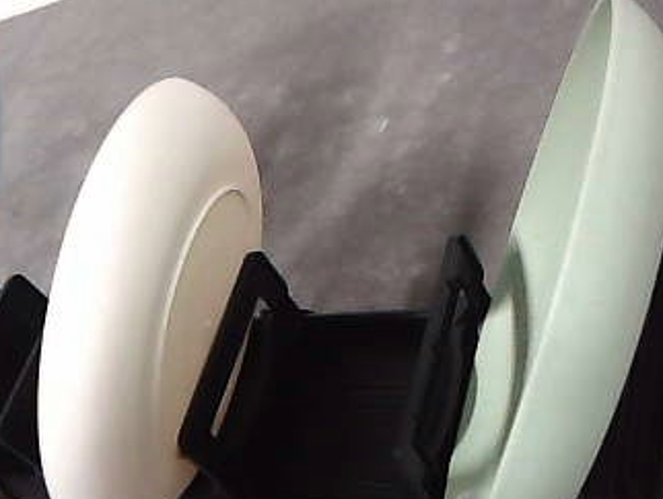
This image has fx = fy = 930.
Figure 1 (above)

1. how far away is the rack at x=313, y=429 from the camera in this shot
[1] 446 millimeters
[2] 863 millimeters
1
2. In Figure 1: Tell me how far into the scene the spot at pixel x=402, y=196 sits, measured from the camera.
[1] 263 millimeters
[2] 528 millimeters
2
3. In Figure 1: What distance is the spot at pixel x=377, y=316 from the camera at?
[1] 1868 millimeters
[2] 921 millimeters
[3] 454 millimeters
3
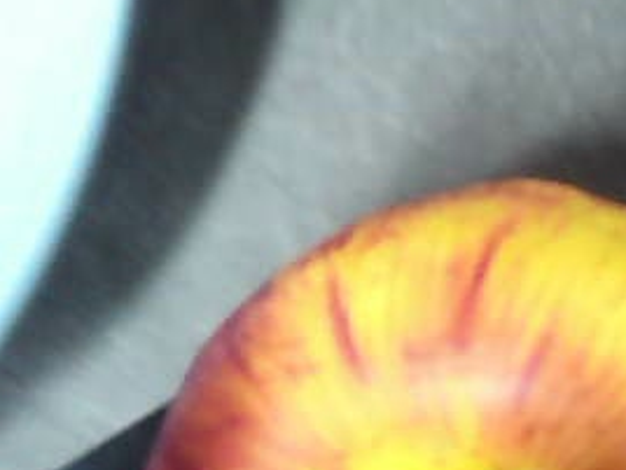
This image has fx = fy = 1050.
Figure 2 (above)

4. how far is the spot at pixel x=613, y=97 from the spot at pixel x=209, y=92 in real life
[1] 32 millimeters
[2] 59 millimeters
2
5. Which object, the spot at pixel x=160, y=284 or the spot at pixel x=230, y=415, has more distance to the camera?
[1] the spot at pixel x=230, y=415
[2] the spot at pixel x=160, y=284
2
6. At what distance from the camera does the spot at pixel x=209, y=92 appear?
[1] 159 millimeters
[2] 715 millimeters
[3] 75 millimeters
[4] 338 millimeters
1
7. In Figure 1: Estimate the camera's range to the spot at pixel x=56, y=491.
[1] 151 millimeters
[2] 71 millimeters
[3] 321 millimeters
3
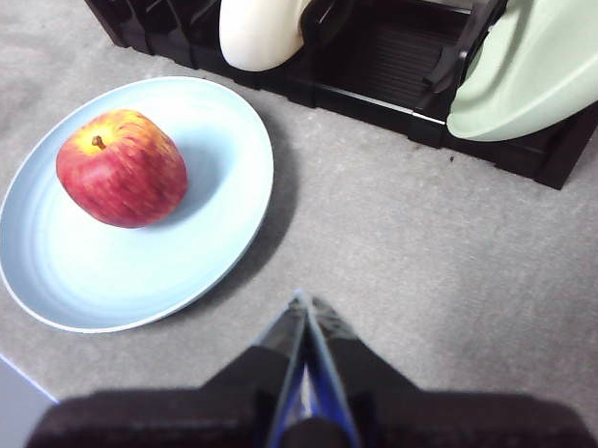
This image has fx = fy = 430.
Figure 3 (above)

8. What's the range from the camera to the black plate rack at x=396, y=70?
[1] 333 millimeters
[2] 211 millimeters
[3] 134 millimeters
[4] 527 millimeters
1
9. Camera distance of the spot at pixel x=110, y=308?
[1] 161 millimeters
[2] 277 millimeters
2
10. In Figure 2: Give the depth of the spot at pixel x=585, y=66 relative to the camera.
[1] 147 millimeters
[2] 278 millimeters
1
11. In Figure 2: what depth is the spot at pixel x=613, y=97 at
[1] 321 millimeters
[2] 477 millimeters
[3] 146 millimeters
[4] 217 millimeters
3
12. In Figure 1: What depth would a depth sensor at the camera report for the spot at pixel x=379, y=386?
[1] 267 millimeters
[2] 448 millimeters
2
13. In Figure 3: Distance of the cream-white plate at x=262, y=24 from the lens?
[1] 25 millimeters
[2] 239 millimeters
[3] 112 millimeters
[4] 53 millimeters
2
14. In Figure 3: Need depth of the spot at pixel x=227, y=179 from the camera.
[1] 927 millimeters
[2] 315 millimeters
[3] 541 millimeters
2
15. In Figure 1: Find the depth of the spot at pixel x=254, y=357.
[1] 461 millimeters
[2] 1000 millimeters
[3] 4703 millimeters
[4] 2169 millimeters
1
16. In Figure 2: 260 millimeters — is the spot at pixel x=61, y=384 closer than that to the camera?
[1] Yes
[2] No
1
